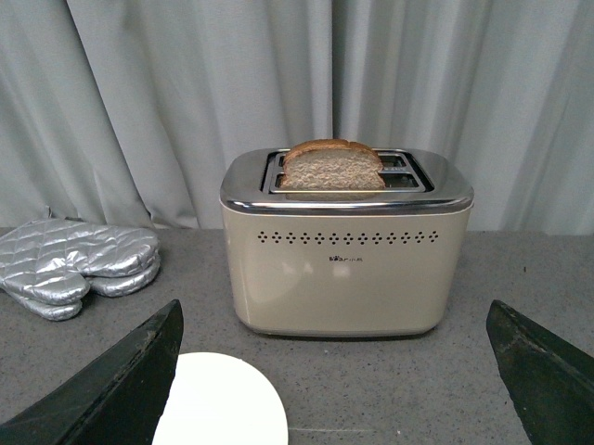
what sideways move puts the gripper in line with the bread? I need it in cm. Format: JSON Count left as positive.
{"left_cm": -2.5}
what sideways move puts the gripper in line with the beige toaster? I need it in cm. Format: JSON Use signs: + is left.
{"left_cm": -3.8}
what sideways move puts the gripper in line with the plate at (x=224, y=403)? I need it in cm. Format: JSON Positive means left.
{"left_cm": 8.1}
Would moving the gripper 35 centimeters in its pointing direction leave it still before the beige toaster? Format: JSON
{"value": false}
